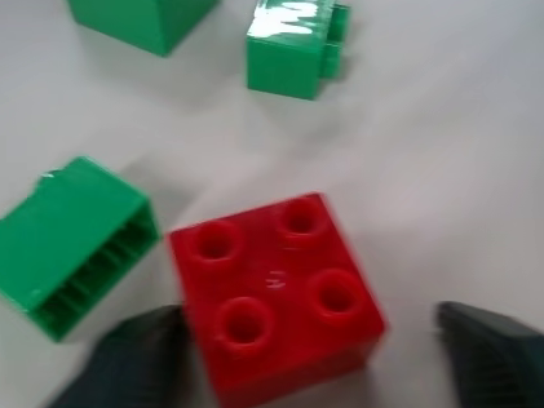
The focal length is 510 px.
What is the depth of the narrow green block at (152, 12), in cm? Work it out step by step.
True size ~ 3.8 cm
Endpoints: (71, 12), (207, 12)
Size in pixels = 207 - 71 = 136 px
Depth = focal length * true size / size in pixels = 510 * 3.8 / 136 = 14.2 cm
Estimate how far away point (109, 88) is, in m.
0.137
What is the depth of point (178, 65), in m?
0.142
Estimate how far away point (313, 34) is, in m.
0.127
